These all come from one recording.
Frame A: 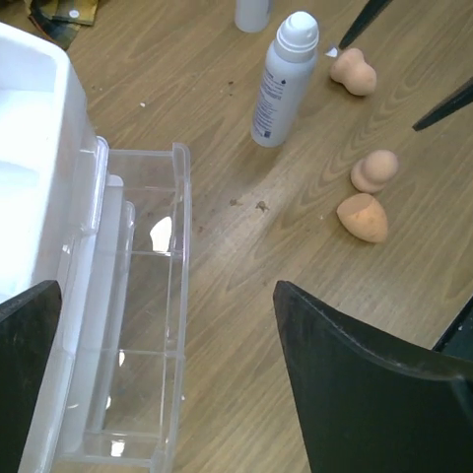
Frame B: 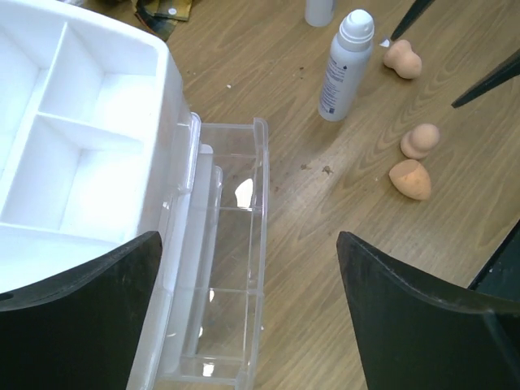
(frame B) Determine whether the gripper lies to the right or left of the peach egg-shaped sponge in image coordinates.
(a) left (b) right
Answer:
(a)
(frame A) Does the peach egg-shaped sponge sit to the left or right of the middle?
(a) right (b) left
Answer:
(a)
